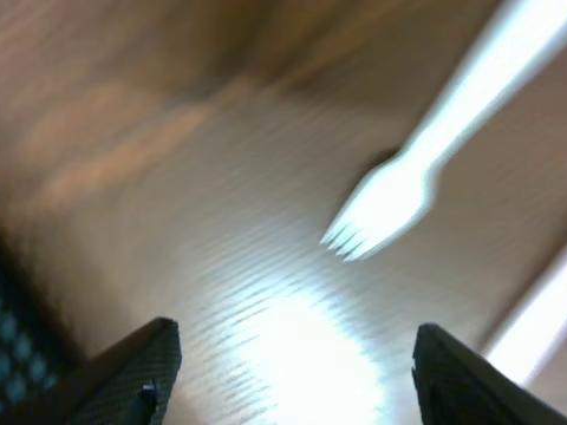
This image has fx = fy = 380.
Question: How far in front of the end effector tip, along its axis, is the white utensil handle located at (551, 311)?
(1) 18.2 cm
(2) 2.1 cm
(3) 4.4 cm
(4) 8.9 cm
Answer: 4

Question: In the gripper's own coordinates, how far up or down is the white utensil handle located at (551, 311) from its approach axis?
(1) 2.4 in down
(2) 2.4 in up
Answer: 1

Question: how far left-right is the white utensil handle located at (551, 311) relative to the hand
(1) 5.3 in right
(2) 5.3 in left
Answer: 1

